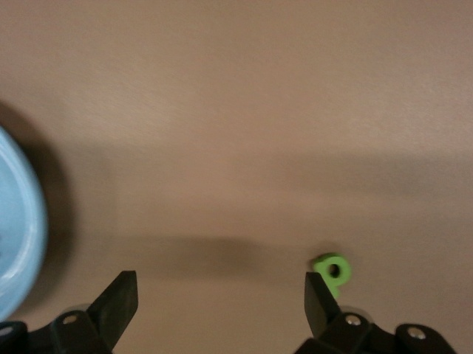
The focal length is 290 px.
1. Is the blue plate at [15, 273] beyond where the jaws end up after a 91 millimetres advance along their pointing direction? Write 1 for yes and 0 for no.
0
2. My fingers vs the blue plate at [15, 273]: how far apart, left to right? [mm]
163 millimetres left
